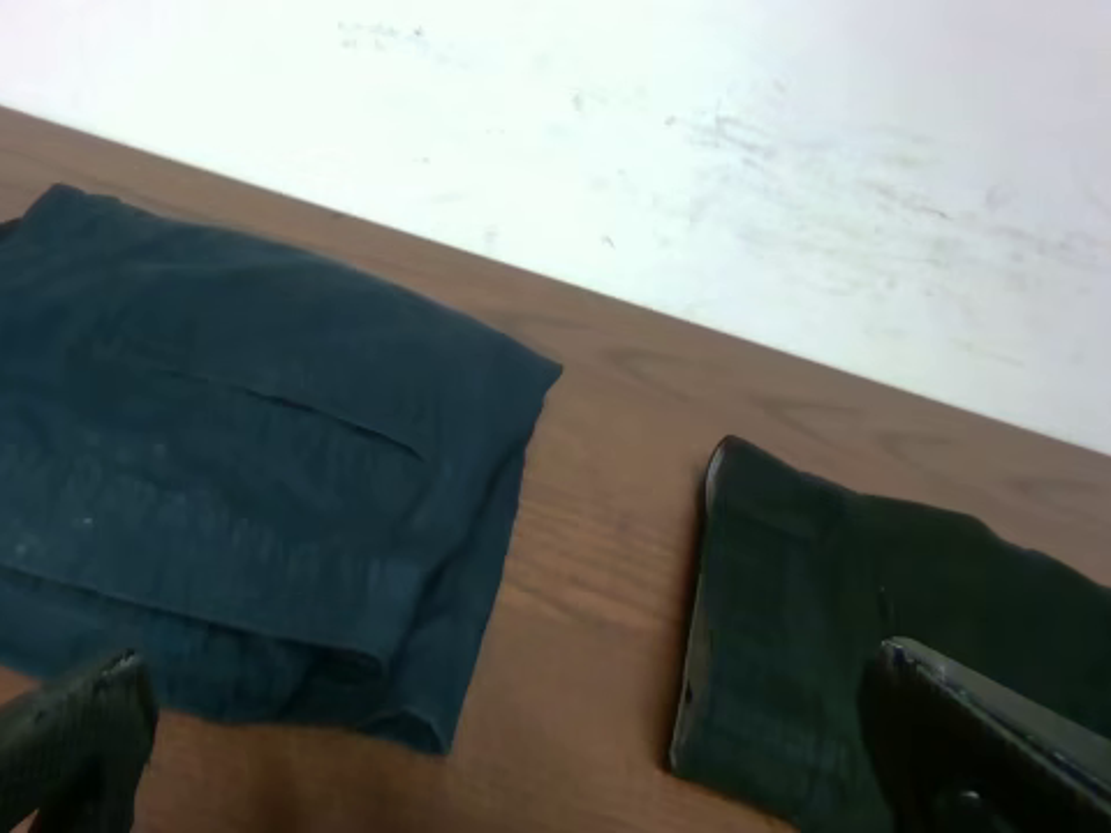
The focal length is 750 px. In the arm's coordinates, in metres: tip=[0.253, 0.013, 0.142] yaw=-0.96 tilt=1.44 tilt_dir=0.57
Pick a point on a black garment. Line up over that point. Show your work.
Black garment: pixel (146, 438)
Going straight down, the gripper lands: below the picture
Gap right in the picture ≈ -0.103 m
Gap up in the picture ≈ 0.160 m
Picture right, in the arm's axes = (cos(yaw), sin(yaw)) = (cos(-0.96), sin(-0.96)) = (0.574, -0.819)
Picture up, in the arm's axes = (-sin(yaw), cos(yaw)) = (0.819, 0.574)
Move = gap right × picture right + gap up × picture up = -0.103 × (0.574, -0.819) + 0.160 × (0.819, 0.574) = (0.072, 0.176) m
New position = tip + move = (0.253, 0.013) + (0.072, 0.176) = (0.325, 0.189) m
Distance to move = √(0.072² + 0.176²) = 0.190 m
Lined up before the move (within 0.02 m)? 0.190 ≥ 0.02, so no
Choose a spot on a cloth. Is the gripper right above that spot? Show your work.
Cloth: pixel (841, 568)
Going straight down, the gripper lands: below the picture
Gap right in the picture ≈ 0.206 m
Gap up in the picture ≈ 0.199 m
Picture right, in the arm's axes = (cos(yaw), sin(yaw)) = (cos(-0.96), sin(-0.96)) = (0.574, -0.819)
Picture up, in the arm's axes = (-sin(yaw), cos(yaw)) = (0.819, 0.574)
Move = gap right × picture right + gap up × picture up = 0.206 × (0.574, -0.819) + 0.199 × (0.819, 0.574) = (0.281, -0.054) m
New position = tip + move = (0.253, 0.013) + (0.281, -0.054) = (0.534, -0.041) m
Distance to move = √(0.281² + (-0.054)²) = 0.286 m
Lined up (within 0.02 m)? 0.286 ≥ 0.02, so no
